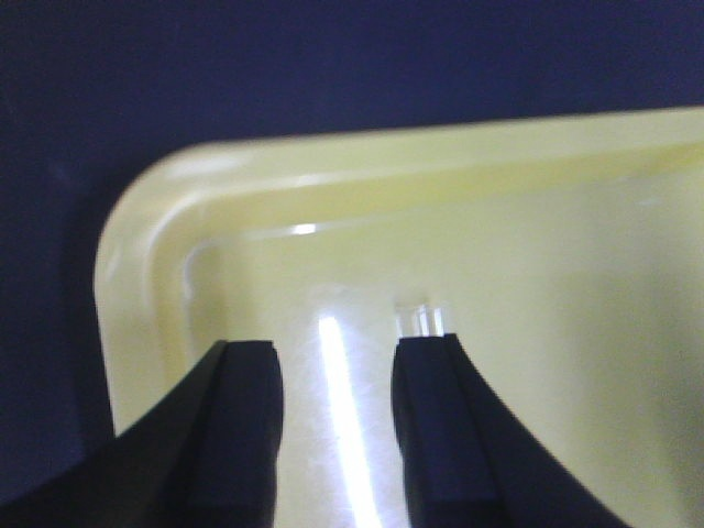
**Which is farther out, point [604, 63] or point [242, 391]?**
point [604, 63]

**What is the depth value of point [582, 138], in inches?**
9.0

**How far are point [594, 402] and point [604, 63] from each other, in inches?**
6.6

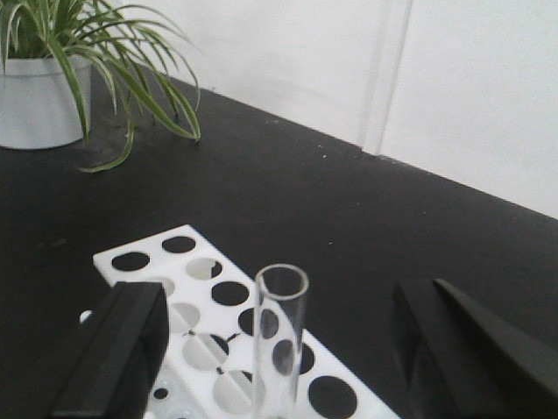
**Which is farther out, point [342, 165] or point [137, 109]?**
point [137, 109]

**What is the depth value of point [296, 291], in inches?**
5.1

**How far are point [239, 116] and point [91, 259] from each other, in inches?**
18.4

